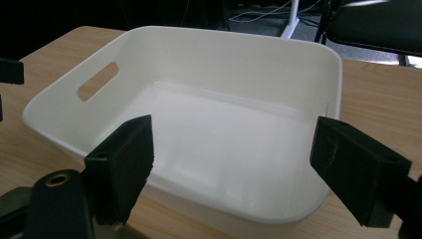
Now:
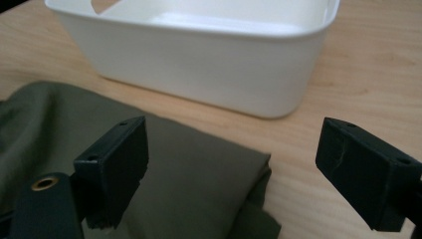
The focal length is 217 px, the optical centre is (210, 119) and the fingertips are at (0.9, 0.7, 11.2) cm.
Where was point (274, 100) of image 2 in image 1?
[264, 238]
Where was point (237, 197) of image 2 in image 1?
out of view
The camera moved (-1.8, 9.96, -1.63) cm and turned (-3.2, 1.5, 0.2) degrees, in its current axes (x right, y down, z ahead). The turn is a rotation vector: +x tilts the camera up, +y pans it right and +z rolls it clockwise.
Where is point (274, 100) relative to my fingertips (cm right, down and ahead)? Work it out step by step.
Same point in image 1: (264, 238)
Lens distortion: small
With the camera's turn undone = (264, 238) rotated by (3.2, -1.5, -0.2) degrees = (257, 222)
Shift in y = 222 - 100 = 122 px
Pixels from centre = 222 - 119 = 103 px
Depth = (focal length * move down - pixels from centre * move ahead) / shift = (217 * 9.96 - 103 * (-1.63)) / 122 = (2161.32 - (-167.89)) / 122 = 2329.21 / 122 = 19.1 cm
Right of the camera = (x - centre x) * depth / focal length = (274 - 210) * 19.1 / 217 = 5.6 cm
Down from the camera = (y - centre y) * depth / focal length = (100 - 119) * 19.1 / 217 = -1.7 cm
From the fingertips = (right, down, depth) - fingertips = (5.6, -1.7, 19.1) - (0.9, 0.7, 11.2) = (4.7, -2.4, 7.9) cm
Is that point where the fingertips would close? no
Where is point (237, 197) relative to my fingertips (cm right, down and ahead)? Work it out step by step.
Same point in image 1: out of view, so can't triangulate
Depth by eye ≈ 13.9 cm
Right of the camera = (x - centre x) * depth / focal length = (237 - 210) * 13.9 / 217 = 1.7 cm
Down from the camera = (y - centre y) * depth / focal length = (197 - 119) * 13.9 / 217 = 5.0 cm
From the fingertips = (right, down, depth) - fingertips = (1.7, 5.0, 13.9) - (0.9, 0.7, 11.2) = (0.8, 4.3, 2.7) cm
Is that point where the fingertips would close? no
